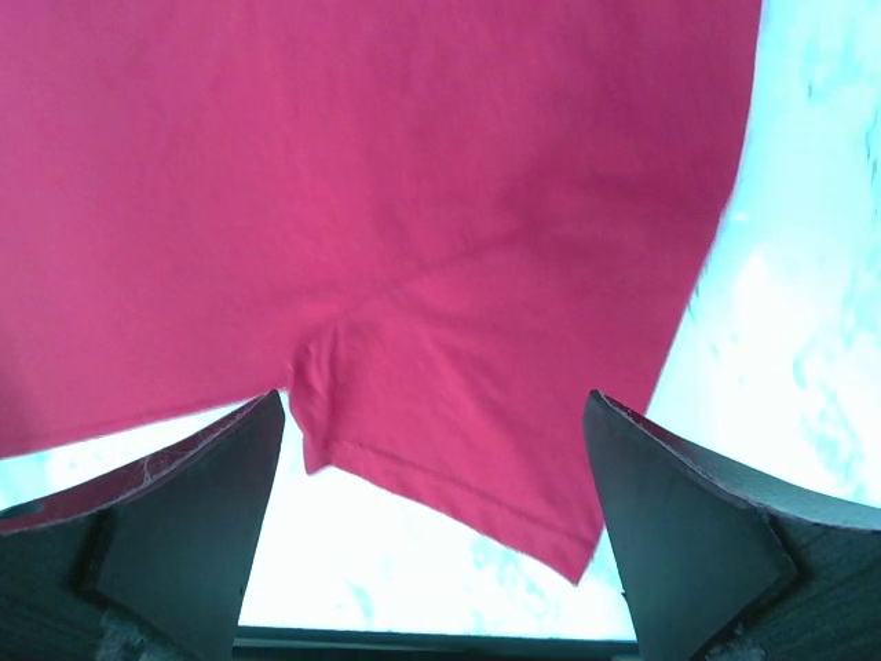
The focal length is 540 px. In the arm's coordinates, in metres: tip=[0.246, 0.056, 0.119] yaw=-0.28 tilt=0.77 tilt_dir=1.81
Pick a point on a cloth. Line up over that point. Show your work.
Cloth: pixel (420, 216)
Going straight down, the gripper lands at: (533, 331)
Error right in the picture ≈ -0.054 m
Error up in the picture ≈ 0.051 m
Picture right, in the arm's axes = (cos(yaw), sin(yaw)) = (cos(-0.28), sin(-0.28)) = (0.961, -0.276)
Picture up, in the arm's axes = (-sin(yaw), cos(yaw)) = (0.276, 0.961)
Move = error right × picture right + error up × picture up = -0.054 × (0.961, -0.276) + 0.051 × (0.276, 0.961) = (-0.038, 0.064) m
Goal = tip + move = (0.246, 0.056) + (-0.038, 0.064) = (0.208, 0.120) m
Length of the move = √((-0.038)² + 0.064²) = 0.074 m
Lined up already (within 0.02 m)? 0.074 ≥ 0.02, so no
